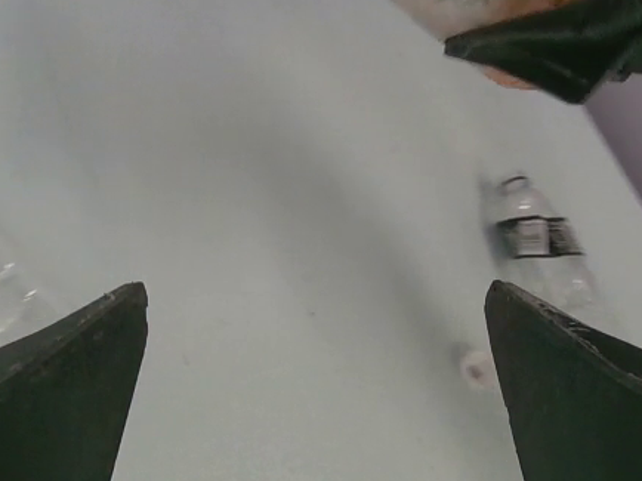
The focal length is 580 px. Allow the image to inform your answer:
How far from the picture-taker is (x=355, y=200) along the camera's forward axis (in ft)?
1.709

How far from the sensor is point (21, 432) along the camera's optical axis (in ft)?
0.292

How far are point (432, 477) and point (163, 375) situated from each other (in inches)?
8.28

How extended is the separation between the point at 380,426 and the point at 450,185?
0.872ft

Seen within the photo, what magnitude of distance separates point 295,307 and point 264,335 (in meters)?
0.036

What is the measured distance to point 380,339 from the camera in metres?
0.464

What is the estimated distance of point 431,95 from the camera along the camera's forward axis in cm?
64.5

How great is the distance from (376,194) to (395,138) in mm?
82

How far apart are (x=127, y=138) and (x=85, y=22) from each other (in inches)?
4.67

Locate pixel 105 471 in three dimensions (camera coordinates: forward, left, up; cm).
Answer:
(12.3, 4.6, -4.9)

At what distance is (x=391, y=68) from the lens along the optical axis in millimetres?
636

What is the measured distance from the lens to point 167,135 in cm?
46.4

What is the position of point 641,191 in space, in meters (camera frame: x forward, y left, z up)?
(0.806, -0.451, 0.069)

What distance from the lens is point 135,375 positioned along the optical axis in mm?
142

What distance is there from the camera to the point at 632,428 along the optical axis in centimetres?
8.1

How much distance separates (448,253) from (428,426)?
167 millimetres

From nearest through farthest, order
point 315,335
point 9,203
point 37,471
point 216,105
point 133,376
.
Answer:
point 37,471 → point 133,376 → point 9,203 → point 315,335 → point 216,105

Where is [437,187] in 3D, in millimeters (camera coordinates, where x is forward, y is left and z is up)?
(579, -116, 54)

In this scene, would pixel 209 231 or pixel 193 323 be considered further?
pixel 209 231

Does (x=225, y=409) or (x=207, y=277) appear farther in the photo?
(x=207, y=277)

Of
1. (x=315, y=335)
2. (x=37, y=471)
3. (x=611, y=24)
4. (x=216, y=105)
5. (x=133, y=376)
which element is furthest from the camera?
(x=216, y=105)

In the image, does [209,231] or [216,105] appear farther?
[216,105]

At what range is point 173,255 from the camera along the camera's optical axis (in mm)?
419
